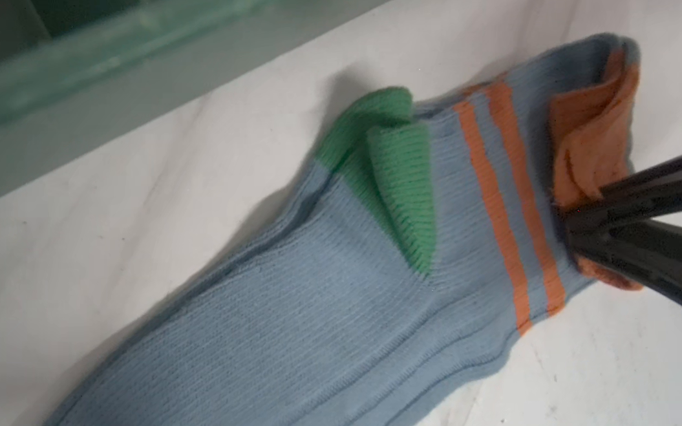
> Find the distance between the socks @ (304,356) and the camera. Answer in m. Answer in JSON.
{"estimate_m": 0.140}
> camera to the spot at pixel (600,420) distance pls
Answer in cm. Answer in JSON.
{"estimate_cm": 22.5}
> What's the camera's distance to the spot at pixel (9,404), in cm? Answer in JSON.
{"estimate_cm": 9.6}
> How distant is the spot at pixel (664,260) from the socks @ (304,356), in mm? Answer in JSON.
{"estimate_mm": 129}
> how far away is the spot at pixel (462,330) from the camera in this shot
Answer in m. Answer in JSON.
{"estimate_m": 0.174}
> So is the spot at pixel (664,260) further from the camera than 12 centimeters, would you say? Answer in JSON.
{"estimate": true}
